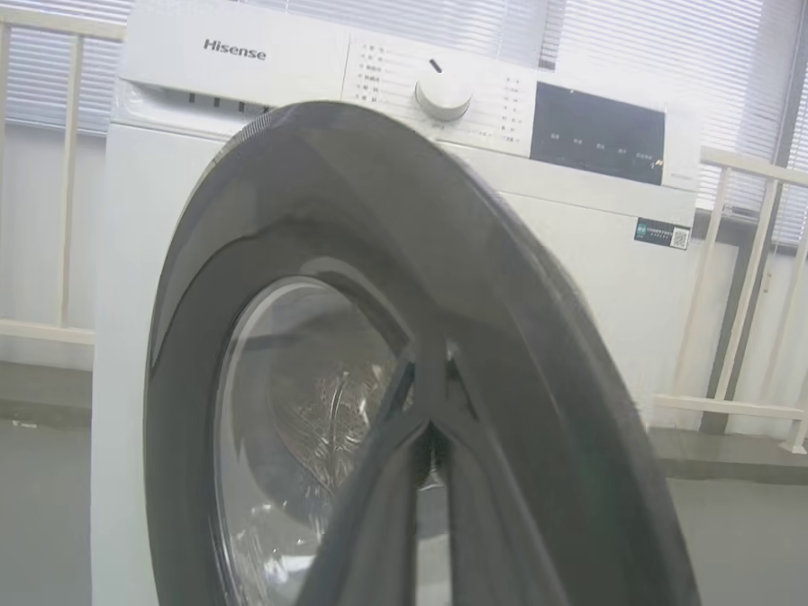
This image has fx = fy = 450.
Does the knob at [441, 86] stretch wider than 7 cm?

No

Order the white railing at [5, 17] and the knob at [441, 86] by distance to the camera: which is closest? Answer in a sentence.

The white railing at [5, 17] and the knob at [441, 86] differ in depth, and the closer of them is the knob.

